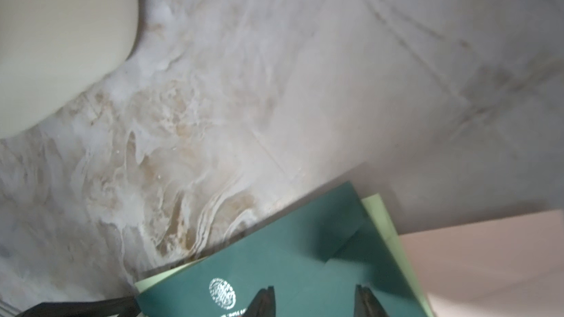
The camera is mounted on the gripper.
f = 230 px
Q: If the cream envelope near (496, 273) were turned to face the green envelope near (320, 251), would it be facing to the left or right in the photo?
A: left
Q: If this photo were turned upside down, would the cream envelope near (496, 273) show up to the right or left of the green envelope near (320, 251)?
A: left
